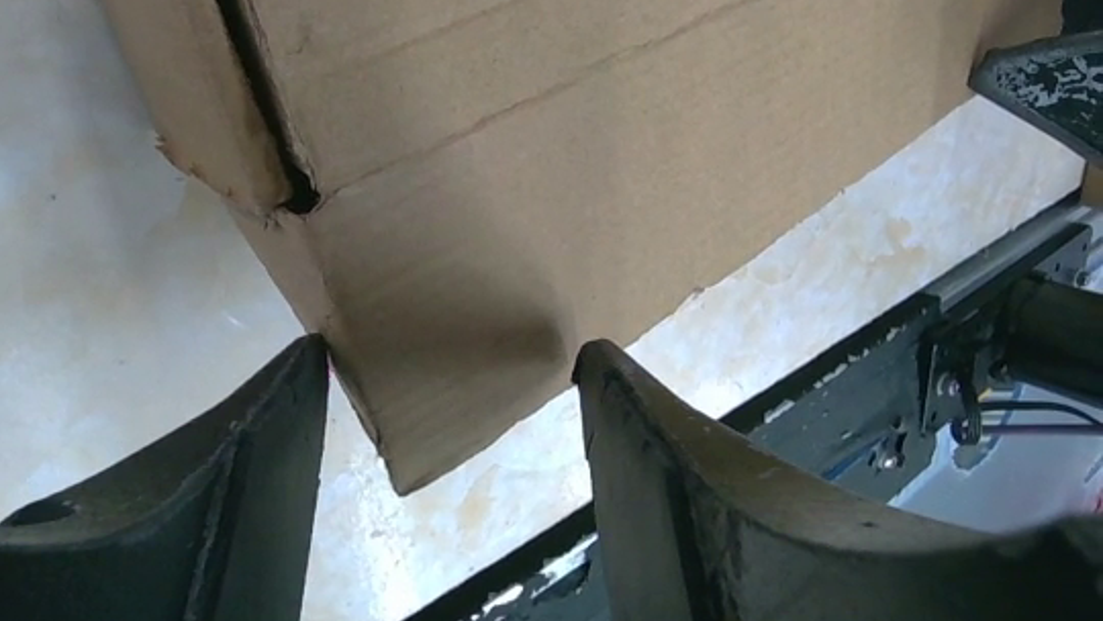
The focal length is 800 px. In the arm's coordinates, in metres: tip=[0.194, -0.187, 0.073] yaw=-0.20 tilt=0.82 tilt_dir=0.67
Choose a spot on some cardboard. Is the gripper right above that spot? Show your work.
Cardboard: at (568, 25)
Going straight down, the gripper lands at: (465, 359)
Error right in the picture ≈ 0.014 m
Error up in the picture ≈ 0.060 m
Picture right, in the arm's axes = (cos(yaw), sin(yaw)) = (cos(-0.20), sin(-0.20)) = (0.980, -0.199)
Picture up, in the arm's axes = (-sin(yaw), cos(yaw)) = (0.199, 0.980)
Move = error right · picture right + error up · picture up = 0.014 · (0.980, -0.199) + 0.060 · (0.199, 0.980) = (0.026, 0.056) m
New position = tip + move = (0.194, -0.187) + (0.026, 0.056) = (0.220, -0.131) m
Length of the move = √(0.026² + 0.056²) = 0.062 m
Lined up (within 0.02 m)? 0.062 ≥ 0.02, so no
